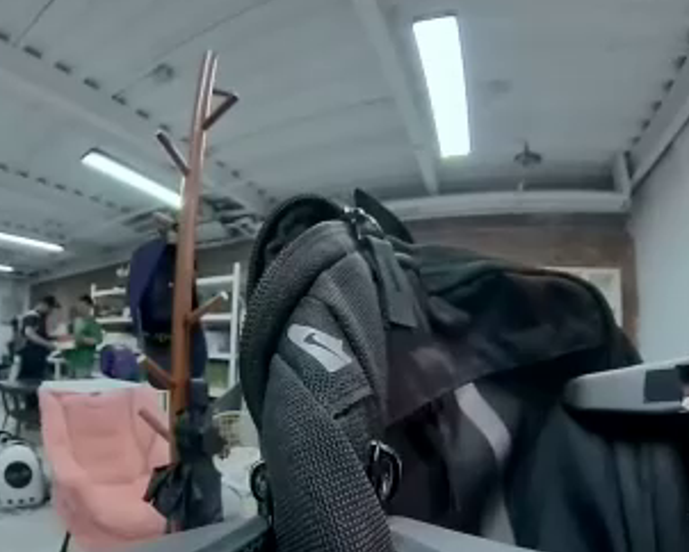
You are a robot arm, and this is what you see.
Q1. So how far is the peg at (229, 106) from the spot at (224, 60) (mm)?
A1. 1927 millimeters

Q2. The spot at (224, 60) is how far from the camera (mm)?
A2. 2119 millimeters

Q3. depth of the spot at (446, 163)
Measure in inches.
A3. 133 inches

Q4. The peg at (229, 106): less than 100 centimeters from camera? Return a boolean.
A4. true

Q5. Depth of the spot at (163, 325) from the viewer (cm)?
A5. 57 centimeters

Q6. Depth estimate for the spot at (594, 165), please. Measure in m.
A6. 3.06 meters

